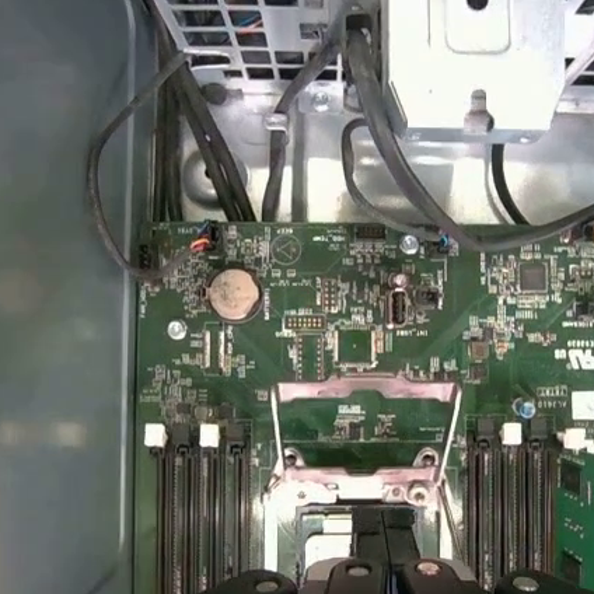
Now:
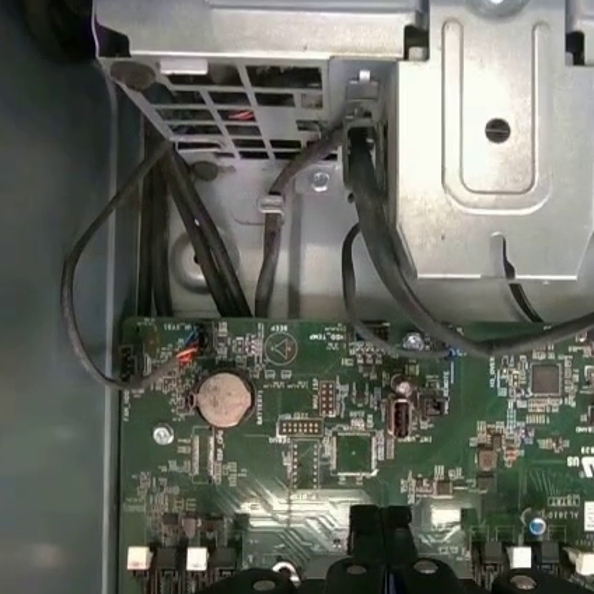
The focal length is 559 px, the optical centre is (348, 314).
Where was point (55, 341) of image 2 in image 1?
[81, 217]
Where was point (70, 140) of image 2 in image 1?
[95, 42]
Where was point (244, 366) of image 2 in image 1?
[252, 266]
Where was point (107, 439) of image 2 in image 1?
[125, 331]
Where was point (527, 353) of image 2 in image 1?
[515, 252]
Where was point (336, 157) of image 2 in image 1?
[336, 74]
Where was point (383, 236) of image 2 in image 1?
[377, 101]
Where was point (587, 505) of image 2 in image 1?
[574, 394]
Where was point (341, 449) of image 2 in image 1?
[342, 342]
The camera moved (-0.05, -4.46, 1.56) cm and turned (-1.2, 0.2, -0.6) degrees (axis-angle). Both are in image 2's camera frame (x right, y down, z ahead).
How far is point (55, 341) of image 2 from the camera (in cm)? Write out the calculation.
Same point in image 1: (81, 217)
Lens distortion: small
Corrected for the turn = (81, 217) rotated by (1.2, -0.2, 0.6) degrees = (79, 202)
Disparity in y = 202 - 341 = -139 px
Pixels from centre = 202 - 314 = -112 px
Depth = (focal length · move down - pixels from centre · move ahead) / disparity = (559 · (-4.46) - (-112) · 1.56) / (-139) = (-2493.14 - (-174.72)) / (-139) = -2318.42 / (-139) = 16.7 cm
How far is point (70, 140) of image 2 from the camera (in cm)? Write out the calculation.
Same point in image 1: (95, 42)
Lens distortion: small
Corrected for the turn = (95, 42) rotated by (1.2, -0.2, 0.6) degrees = (93, 24)
Disparity in y = 24 - 140 = -116 px
Pixels from centre = 24 - 314 = -290 px
Depth = (focal length · move down - pixels from centre · move ahead) / disparity = (559 · (-4.46) - (-290) · 1.56) / (-116) = (-2493.14 - (-452.4)) / (-116) = -2040.74 / (-116) = 17.6 cm
